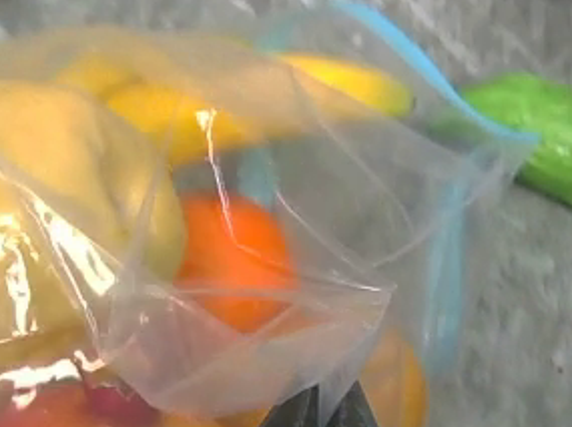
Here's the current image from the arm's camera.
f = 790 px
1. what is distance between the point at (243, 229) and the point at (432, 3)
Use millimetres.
203
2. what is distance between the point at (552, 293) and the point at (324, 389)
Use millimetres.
240
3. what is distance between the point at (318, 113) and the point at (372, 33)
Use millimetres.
107
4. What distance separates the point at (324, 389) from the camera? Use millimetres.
130
